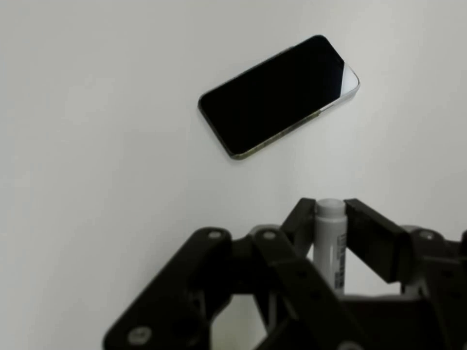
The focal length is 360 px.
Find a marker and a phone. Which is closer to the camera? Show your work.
Marker: at (332, 219), depth ≈ 15.3 cm
Phone: at (303, 80), depth ≈ 35.1 cm
Comparison: 15.3 < 35.1
Closer to the camera: marker
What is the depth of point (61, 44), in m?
0.361
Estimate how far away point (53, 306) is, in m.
0.293
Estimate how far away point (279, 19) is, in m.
0.379
